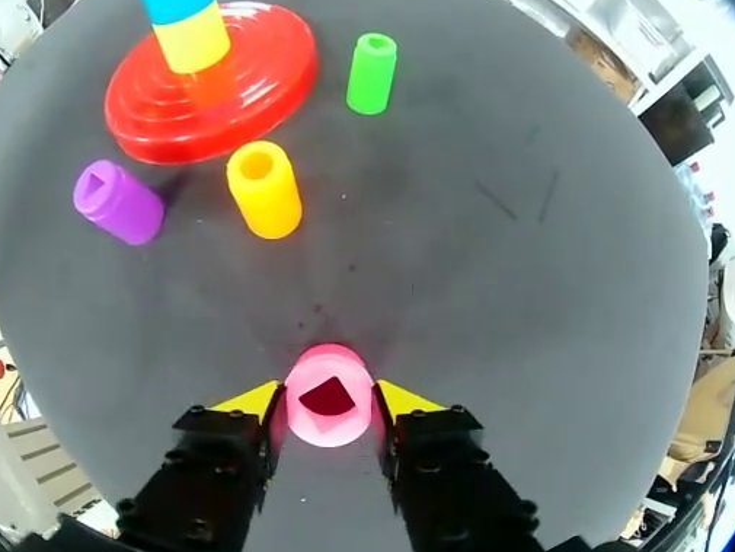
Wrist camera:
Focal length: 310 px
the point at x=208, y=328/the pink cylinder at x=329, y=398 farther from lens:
the point at x=208, y=328
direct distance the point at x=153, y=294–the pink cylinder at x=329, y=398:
125 mm
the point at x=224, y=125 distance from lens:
150 mm
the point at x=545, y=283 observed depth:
183 mm
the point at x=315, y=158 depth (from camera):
175 mm
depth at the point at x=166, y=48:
126 mm
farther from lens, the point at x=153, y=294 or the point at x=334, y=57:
the point at x=334, y=57
